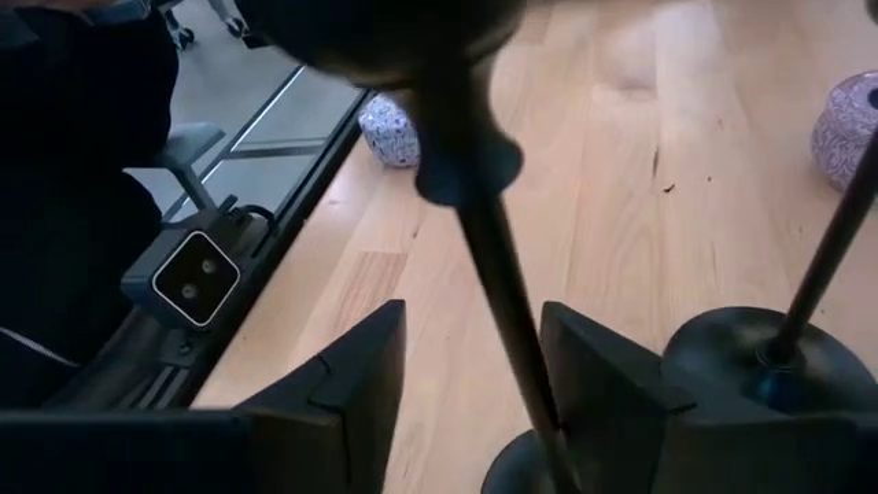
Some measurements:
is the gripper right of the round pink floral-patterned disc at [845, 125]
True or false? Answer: False
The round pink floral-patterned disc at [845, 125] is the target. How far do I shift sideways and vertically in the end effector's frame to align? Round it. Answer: 18 cm right / 4 cm up.
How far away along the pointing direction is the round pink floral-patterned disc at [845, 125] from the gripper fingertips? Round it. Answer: 11 cm forward.
